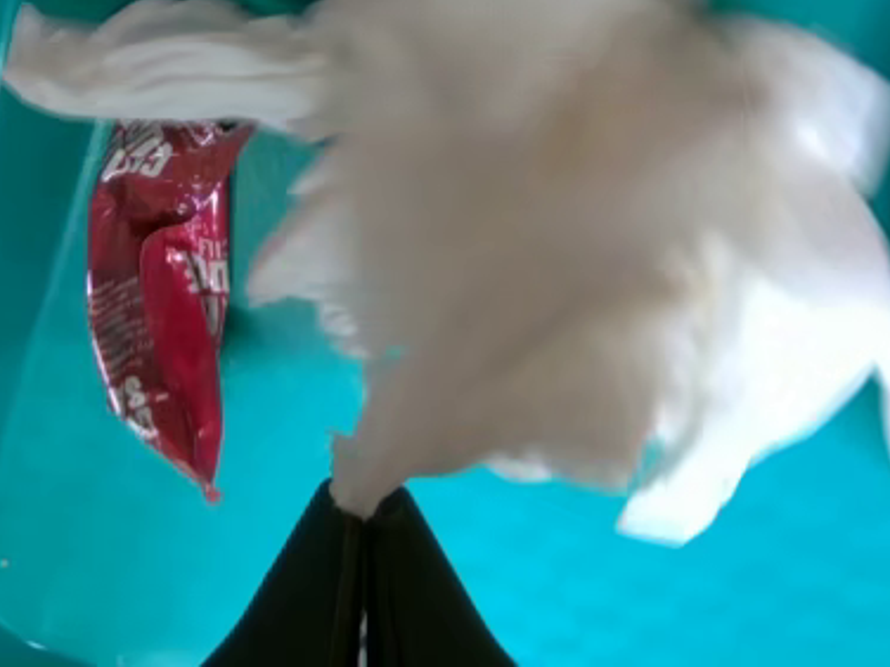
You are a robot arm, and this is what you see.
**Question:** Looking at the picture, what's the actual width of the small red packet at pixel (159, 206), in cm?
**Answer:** 2.5 cm

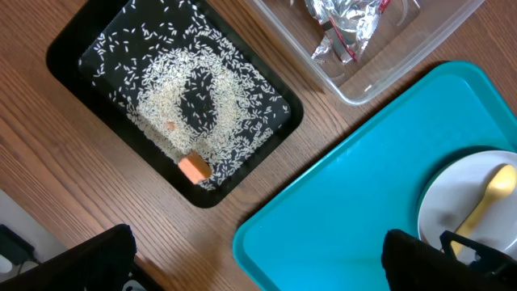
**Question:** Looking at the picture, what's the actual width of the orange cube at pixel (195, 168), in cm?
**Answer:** 3.8 cm

